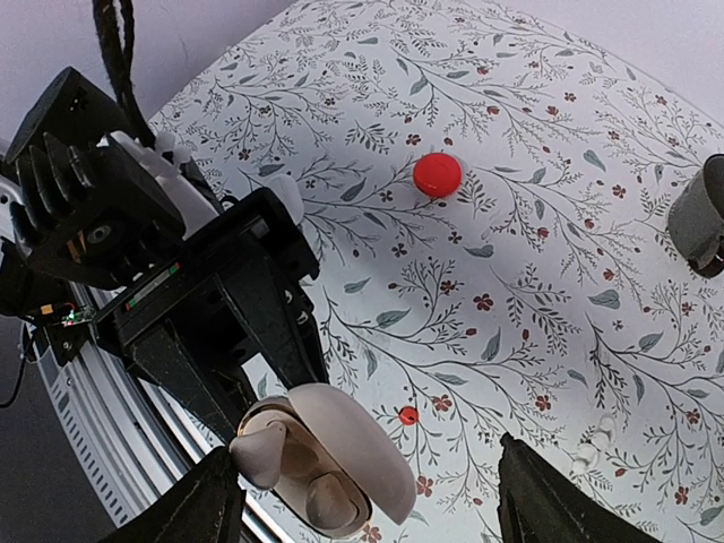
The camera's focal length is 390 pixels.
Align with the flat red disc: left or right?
Relative to my fingers, the flat red disc is on my right.
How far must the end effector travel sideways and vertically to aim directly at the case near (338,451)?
The lateral and vertical move bringing the gripper in line with the case is 8mm left and 2mm up.
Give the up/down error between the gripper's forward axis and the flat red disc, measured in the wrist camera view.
In the wrist view, the vertical jog that puts the tool tip in line with the flat red disc is 13mm up.
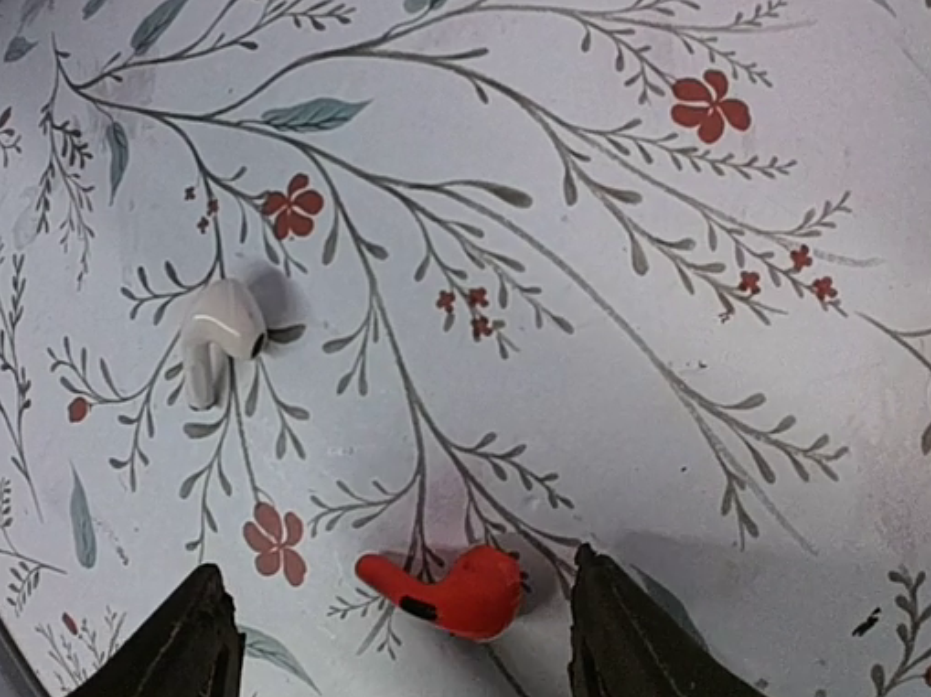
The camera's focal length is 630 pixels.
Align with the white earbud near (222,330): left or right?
Relative to my fingers, the white earbud near (222,330) is on my left.
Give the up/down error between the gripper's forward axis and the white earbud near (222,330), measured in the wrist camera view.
In the wrist view, the vertical jog that puts the tool tip in line with the white earbud near (222,330) is 23mm up.
